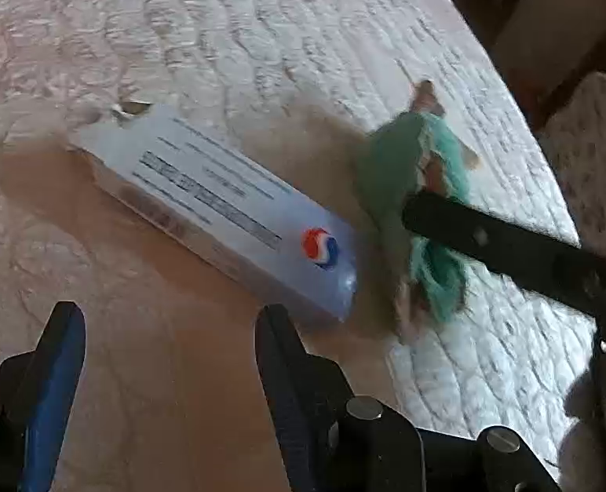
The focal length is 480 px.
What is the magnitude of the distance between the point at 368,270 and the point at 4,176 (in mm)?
168

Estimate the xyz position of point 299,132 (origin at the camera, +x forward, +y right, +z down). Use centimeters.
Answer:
(25.7, -0.1, -6.1)

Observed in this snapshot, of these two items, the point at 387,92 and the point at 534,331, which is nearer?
the point at 534,331

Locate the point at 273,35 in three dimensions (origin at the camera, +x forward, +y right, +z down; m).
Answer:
(0.292, -0.014, -0.135)

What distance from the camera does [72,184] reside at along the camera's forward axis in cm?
17.1

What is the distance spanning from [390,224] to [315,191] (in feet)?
0.136

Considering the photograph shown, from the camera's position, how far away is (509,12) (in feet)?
4.470

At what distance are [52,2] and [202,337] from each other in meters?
0.192

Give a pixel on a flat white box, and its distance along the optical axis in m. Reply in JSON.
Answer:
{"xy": [221, 215], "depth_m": 0.177}

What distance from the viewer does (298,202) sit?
201 millimetres

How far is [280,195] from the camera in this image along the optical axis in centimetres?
19.7

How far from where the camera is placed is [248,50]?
27.0 cm

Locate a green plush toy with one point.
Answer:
[419,191]

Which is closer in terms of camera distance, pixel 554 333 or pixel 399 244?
pixel 399 244

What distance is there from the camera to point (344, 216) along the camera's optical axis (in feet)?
0.799

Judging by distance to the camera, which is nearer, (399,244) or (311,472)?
(311,472)

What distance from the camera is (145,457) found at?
0.467 feet

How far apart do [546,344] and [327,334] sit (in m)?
0.192

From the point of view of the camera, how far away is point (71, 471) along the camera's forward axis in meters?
0.127
